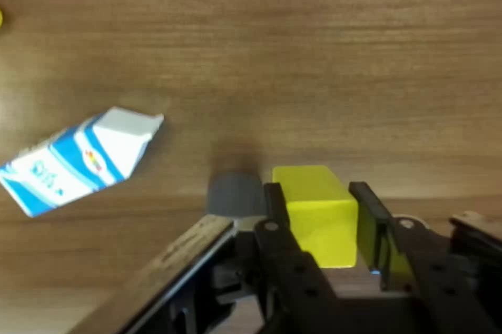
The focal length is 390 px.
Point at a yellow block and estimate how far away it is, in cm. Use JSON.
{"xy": [323, 231], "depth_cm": 15.0}
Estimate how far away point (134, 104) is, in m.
0.264
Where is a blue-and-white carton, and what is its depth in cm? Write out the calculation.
Location: (78, 159)
Endpoints: (9, 194), (162, 123)
Size in pixels = √((162 - 9)² + (194 - 123)²) = 169 px
Actual size ≈ 10.6 cm
Depth = focal length × actual size / size in pixels = 390 × 10.6 / 169 = 24.5 cm
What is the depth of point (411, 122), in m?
0.265
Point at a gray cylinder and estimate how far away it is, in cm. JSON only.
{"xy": [235, 195], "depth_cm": 25.9}
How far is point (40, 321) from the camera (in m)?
0.355
